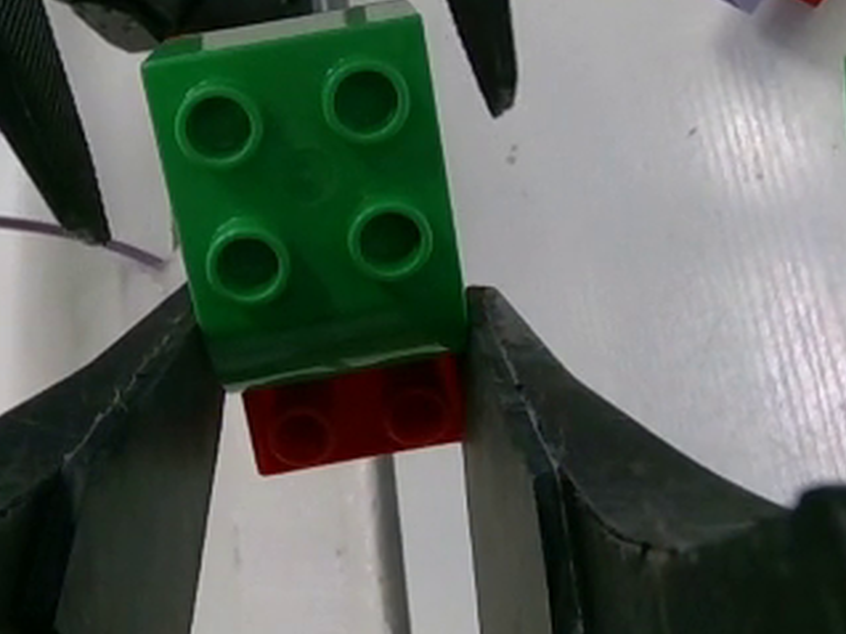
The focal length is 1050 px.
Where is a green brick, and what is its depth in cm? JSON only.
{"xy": [298, 139], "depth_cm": 12.1}
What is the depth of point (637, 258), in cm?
40.1
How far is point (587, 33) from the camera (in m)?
0.450
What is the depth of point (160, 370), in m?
0.106
